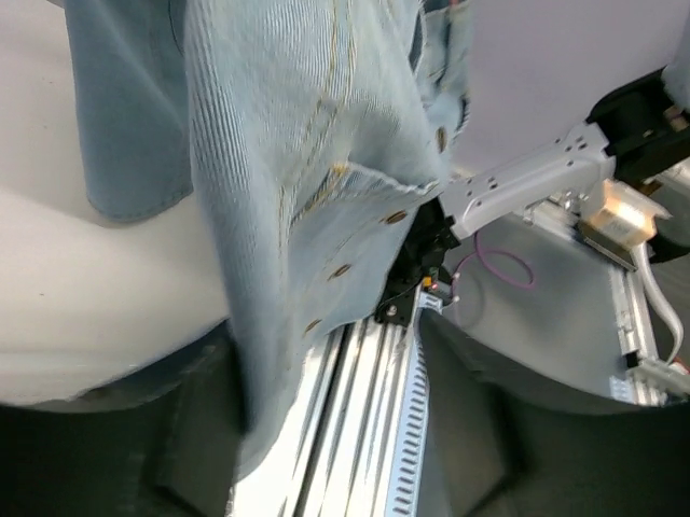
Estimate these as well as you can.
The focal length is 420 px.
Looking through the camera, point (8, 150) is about 528 mm away.
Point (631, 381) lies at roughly 733 mm from the camera.
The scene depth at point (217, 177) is 80 mm.
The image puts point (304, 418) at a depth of 495 mm.
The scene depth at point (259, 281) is 92 mm.
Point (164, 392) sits 74 mm from the camera.
